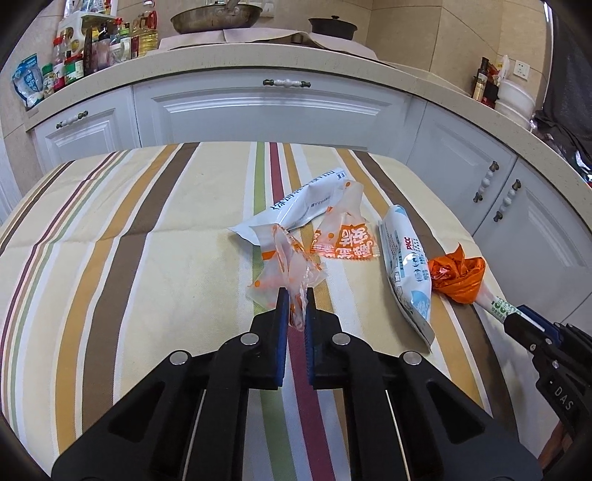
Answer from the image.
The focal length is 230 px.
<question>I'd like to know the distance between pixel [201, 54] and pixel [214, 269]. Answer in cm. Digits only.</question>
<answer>50.1</answer>
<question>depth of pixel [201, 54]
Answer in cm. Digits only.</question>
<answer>35.1</answer>
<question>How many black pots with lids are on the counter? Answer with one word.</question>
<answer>One</answer>
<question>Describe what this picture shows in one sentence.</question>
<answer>A black gripper reaches over a table with a striped cloth and several crumpled wrappers and packets on it, in a kitchen with pale cabinets and a curved counter.</answer>
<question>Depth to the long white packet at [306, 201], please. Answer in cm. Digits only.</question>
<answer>19.3</answer>
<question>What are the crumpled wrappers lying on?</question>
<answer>The crumpled wrappers are lying on a striped tablecloth.</answer>
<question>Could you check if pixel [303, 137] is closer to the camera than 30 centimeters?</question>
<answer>no</answer>
